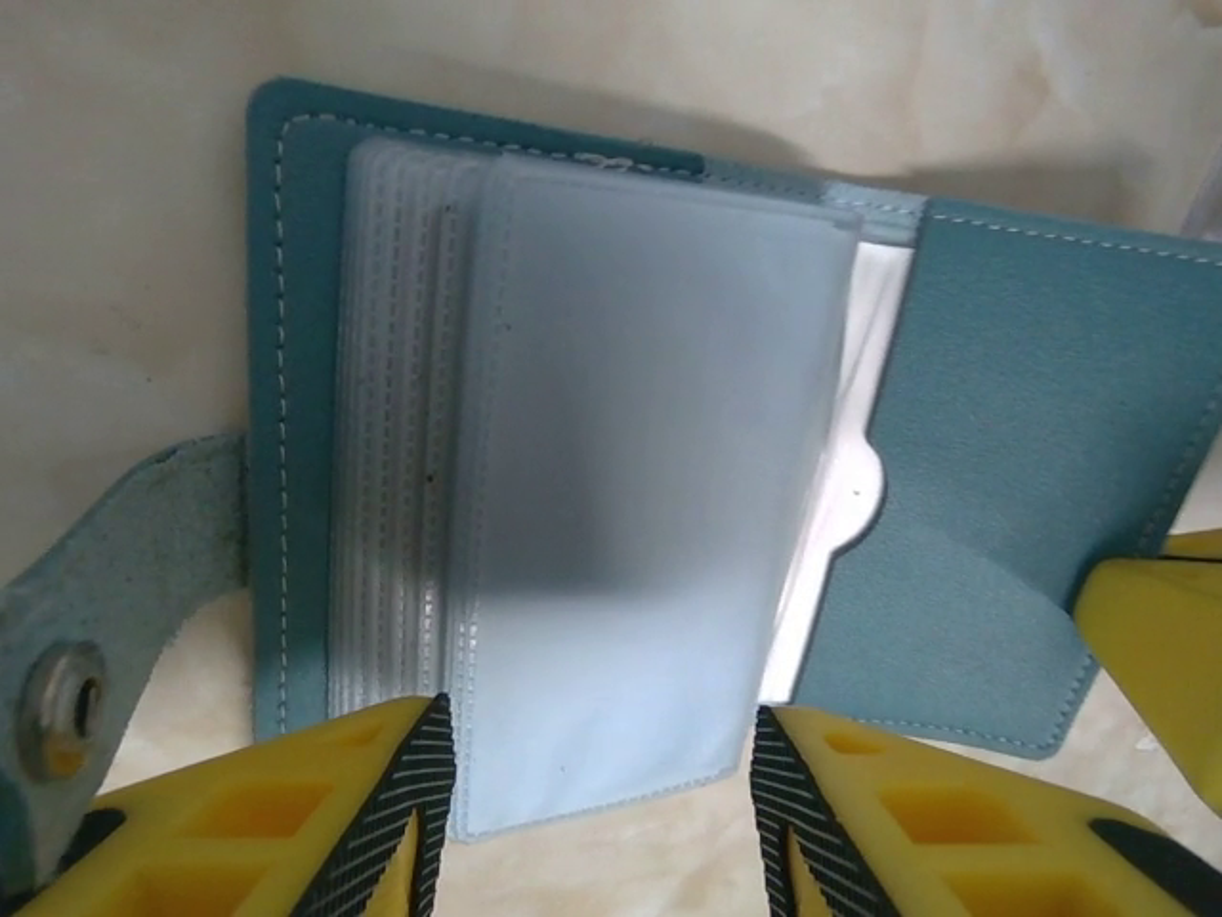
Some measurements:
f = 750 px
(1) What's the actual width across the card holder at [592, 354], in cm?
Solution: Maybe 7.1 centimetres.
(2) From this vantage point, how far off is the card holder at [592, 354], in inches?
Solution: Maybe 3.7 inches.
